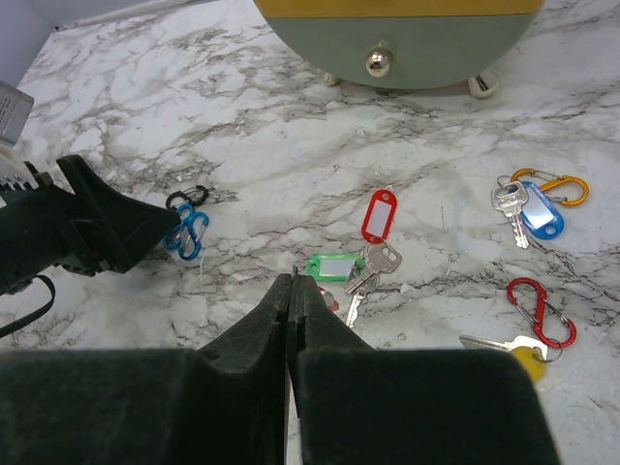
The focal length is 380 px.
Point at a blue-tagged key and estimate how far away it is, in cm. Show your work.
Pixel: (543, 220)
Edges: (523, 221), (549, 201)
Apparent span = √((549 - 523)² + (221 - 201)²) = 33 px
Actual span ≈ 2.2 cm
Distance = focal length × actual span / apparent span = 380 × 2.2 / 33 = 25.3 cm
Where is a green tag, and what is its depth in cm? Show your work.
Pixel: (330, 266)
Edges: (307, 268), (362, 266)
Apparent span = √((362 - 307)² + (268 - 266)²) = 55 px
Actual span ≈ 4.7 cm
Distance = focal length × actual span / apparent span = 380 × 4.7 / 55 = 32.5 cm
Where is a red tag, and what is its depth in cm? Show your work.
Pixel: (382, 208)
Edges: (367, 213), (391, 221)
Apparent span = √((391 - 367)² + (221 - 213)²) = 25 px
Actual span ≈ 2.1 cm
Distance = focal length × actual span / apparent span = 380 × 2.1 / 25 = 31.9 cm
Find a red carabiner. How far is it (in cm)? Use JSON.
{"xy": [537, 320], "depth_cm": 25.1}
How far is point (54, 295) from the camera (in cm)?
42.1
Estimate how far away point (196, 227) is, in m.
0.390
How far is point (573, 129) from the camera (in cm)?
29.7
